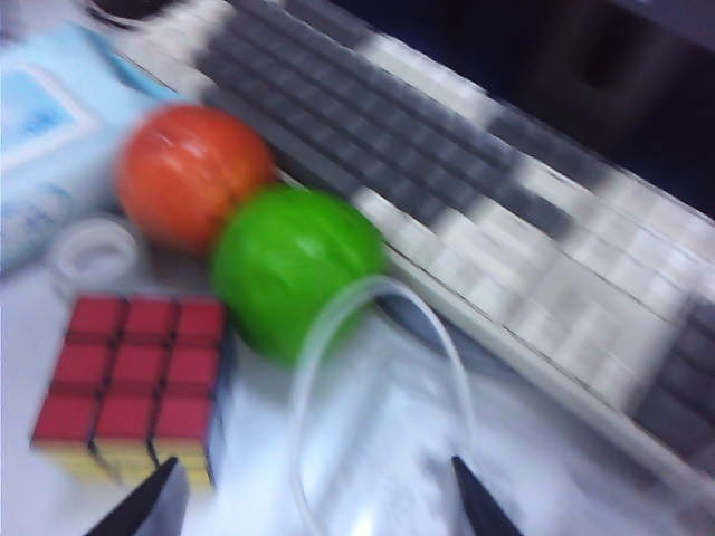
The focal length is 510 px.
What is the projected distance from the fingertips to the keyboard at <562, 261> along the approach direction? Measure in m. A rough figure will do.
Roughly 0.17 m.
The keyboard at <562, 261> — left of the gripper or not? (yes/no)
No.
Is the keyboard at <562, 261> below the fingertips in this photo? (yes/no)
No.
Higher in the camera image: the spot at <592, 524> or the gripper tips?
The gripper tips.
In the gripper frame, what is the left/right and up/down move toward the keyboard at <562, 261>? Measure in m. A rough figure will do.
Right 0.11 m, down 0.05 m.
